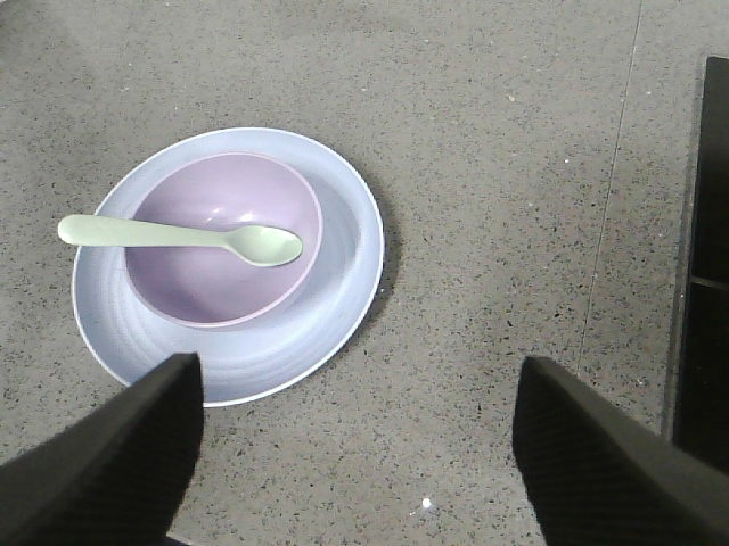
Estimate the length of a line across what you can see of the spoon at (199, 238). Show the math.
Real span ≈ 15.4 cm
Opposite edges: (60, 222), (301, 250)
Span in the image = √((301 - 60)² + (250 - 222)²) = 243 px
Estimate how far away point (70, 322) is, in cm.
41.2
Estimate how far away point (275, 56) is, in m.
0.531
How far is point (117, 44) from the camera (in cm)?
55.8
